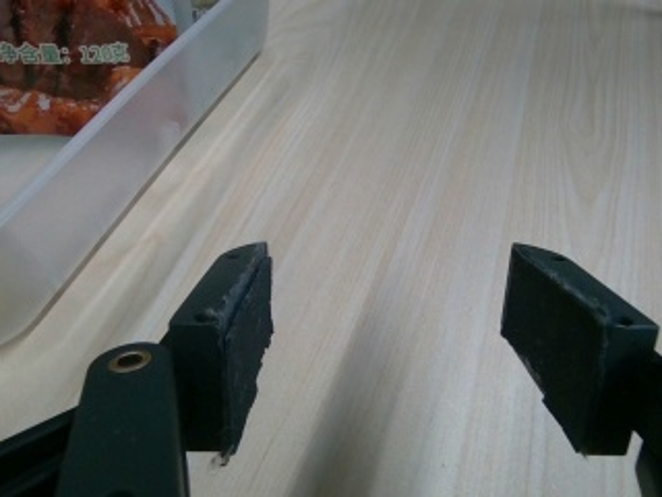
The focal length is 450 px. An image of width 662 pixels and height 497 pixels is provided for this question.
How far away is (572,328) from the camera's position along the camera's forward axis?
76 mm

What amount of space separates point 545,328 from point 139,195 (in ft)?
0.54

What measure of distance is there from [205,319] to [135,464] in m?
0.02

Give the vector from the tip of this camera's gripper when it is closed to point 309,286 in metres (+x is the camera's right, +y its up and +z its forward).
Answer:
(-0.022, -0.007, 0.059)

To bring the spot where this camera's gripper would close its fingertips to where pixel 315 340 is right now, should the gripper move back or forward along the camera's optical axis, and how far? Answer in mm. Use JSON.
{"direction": "forward", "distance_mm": 47}

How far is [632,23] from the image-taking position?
0.31m

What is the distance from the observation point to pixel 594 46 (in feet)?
0.95

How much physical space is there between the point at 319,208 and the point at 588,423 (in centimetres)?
13.8

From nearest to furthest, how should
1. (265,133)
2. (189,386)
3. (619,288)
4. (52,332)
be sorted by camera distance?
(189,386)
(52,332)
(619,288)
(265,133)

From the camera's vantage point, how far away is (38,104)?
0.18 m

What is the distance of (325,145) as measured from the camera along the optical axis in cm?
21.6

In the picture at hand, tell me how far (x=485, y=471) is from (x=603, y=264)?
106mm

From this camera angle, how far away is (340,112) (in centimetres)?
23.0

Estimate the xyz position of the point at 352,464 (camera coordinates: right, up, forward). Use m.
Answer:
(0.007, -0.067, 0.138)

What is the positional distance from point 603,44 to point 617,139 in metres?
0.10

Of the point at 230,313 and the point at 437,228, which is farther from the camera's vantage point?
the point at 437,228

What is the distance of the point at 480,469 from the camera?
0.457 ft

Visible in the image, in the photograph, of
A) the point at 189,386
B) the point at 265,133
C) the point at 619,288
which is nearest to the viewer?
the point at 189,386

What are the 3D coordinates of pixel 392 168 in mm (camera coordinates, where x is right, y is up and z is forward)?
(29, 38, 211)

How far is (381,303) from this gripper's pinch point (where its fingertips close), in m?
0.06

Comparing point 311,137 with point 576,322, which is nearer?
point 576,322

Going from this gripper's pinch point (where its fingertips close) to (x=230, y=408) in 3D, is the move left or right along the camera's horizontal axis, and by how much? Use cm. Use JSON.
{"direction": "left", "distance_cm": 3.0}

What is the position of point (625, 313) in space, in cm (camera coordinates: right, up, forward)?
(4.7, -1.0, 7.0)

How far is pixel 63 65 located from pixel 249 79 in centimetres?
9.1

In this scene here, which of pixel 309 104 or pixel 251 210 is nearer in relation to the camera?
pixel 251 210

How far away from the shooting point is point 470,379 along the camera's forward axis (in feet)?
0.51

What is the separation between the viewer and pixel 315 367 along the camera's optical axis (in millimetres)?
154
